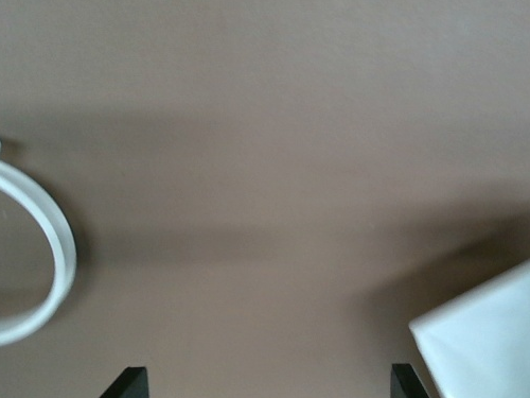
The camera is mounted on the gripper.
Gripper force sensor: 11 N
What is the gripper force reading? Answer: The gripper force reading is 11 N.
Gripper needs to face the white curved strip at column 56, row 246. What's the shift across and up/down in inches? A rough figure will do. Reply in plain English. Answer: 7 in to the left and 1 in up.
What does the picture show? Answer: A plain brownish-grey surface with part of a white ring at the left edge, the corner of a pale object at the lower right, and two dark gripper tips at the bottom.
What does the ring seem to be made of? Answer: Possibly white plastic.
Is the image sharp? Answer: No, it's somewhat blurry.
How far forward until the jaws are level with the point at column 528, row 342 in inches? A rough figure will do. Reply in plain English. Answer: Still 8 in.
